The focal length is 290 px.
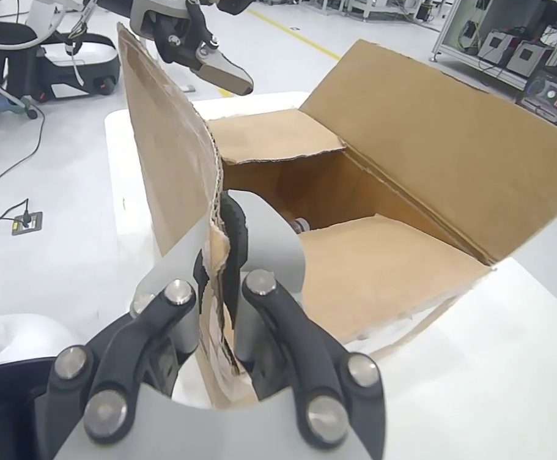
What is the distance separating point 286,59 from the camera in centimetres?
276.4

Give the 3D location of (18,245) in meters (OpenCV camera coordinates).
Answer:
(-1.042, 0.070, 1.002)

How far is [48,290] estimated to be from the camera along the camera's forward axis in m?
0.918

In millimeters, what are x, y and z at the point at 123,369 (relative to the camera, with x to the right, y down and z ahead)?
(-34, 31, 61)

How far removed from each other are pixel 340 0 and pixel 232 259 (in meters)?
5.481

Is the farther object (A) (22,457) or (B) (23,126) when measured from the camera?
(B) (23,126)

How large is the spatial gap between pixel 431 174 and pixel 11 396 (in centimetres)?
80.3

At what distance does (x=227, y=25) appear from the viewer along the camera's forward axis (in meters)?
3.388

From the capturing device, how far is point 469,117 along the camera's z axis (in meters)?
0.311

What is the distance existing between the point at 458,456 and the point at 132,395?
38.9cm

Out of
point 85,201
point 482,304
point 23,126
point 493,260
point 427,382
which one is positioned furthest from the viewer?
point 23,126

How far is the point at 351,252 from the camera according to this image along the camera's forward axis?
0.259 m

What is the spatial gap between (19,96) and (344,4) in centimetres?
448.6

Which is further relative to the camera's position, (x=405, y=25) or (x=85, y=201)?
(x=405, y=25)

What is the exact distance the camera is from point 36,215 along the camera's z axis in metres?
1.110

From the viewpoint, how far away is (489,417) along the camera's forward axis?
13.78 inches

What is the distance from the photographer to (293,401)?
64 mm

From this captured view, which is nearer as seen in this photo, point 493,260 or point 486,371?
point 493,260

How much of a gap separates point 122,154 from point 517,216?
0.609 metres

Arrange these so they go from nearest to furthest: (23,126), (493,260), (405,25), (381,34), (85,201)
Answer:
(493,260), (85,201), (23,126), (381,34), (405,25)

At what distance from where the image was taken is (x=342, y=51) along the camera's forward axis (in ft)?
10.161

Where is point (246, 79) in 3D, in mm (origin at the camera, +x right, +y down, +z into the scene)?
(-27, -124, 237)

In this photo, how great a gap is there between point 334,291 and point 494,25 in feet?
12.581
